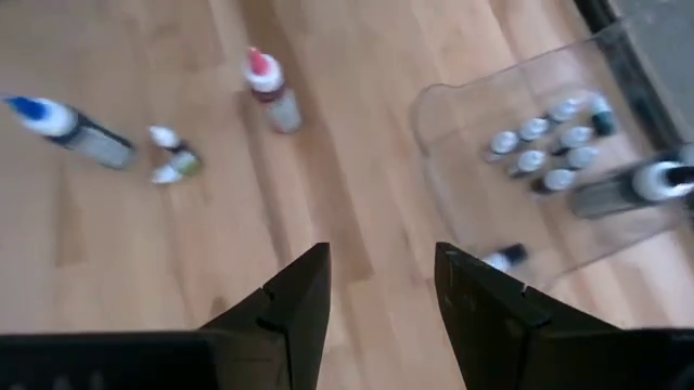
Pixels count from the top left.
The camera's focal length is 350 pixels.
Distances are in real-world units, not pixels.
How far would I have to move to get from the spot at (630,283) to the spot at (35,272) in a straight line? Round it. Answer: ~0.59 m.
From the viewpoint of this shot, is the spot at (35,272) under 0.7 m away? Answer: Yes.
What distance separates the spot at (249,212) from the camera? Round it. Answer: ~0.36 m.
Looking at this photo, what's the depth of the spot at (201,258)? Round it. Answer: ~0.35 m.
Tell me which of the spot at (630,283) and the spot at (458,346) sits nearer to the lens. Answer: The spot at (458,346).
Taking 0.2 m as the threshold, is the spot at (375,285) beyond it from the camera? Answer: Yes.
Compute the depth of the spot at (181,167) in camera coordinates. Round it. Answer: ~0.35 m.
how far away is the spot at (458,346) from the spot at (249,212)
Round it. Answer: ~0.30 m.
